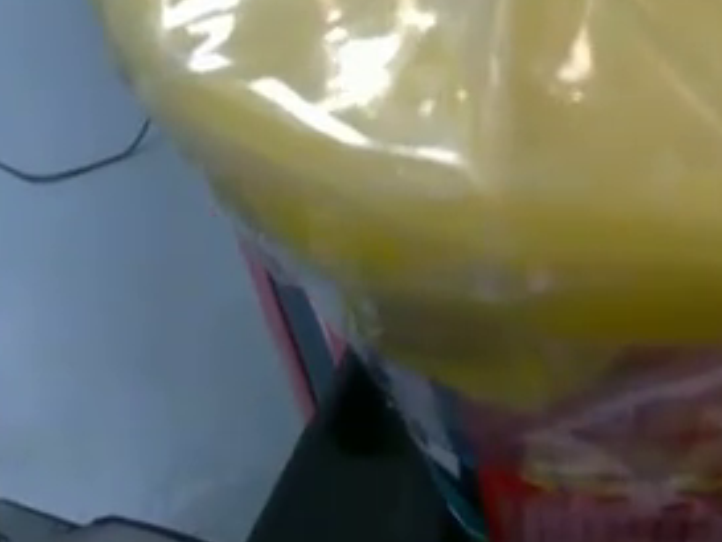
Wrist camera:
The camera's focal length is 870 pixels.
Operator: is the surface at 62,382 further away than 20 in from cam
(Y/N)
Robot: Y
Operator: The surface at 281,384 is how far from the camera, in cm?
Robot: approx. 111.9 cm
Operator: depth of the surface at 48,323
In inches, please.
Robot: approx. 48.7 in
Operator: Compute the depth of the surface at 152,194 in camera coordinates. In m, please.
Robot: approx. 1.344 m
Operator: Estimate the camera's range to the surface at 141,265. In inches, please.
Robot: approx. 49.9 in
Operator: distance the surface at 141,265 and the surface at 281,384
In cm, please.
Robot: approx. 28.8 cm
